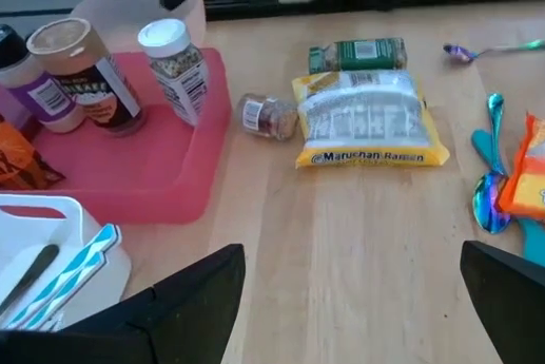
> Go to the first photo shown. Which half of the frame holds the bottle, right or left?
left
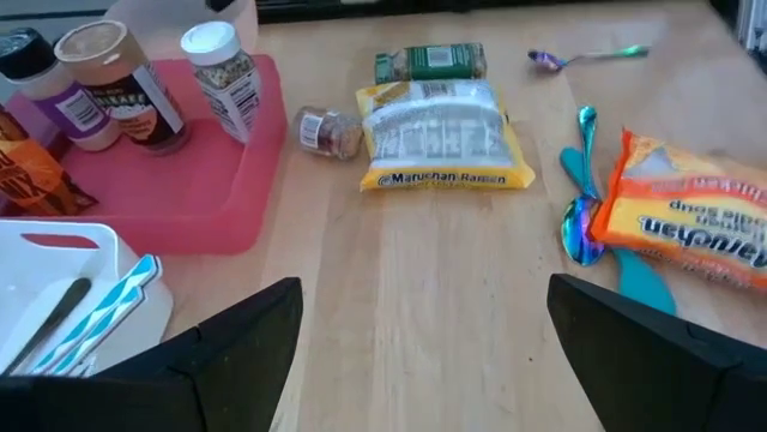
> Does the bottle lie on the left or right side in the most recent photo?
left
